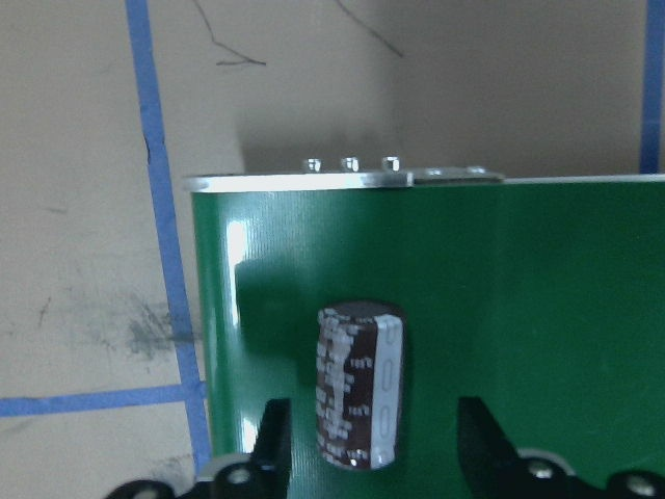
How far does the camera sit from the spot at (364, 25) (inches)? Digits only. 9.0
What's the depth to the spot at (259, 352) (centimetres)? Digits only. 18.6
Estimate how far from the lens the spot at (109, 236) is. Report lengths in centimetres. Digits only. 24.3
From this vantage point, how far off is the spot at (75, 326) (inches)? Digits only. 9.9
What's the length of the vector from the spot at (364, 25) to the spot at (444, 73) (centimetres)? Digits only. 4.4
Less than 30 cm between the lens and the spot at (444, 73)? yes
